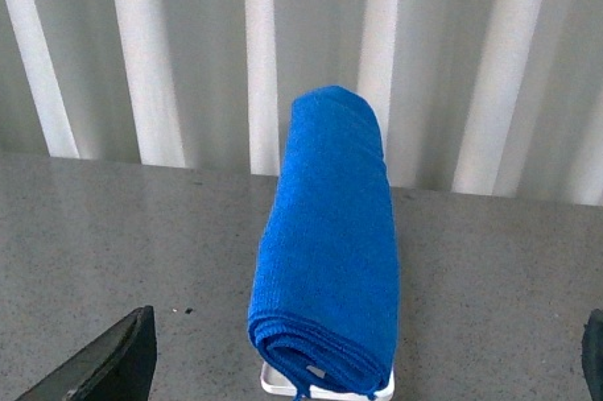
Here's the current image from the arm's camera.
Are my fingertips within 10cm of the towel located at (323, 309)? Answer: no
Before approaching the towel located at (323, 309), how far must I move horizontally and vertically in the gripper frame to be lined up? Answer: left: 0.4cm, then down: 14.0cm
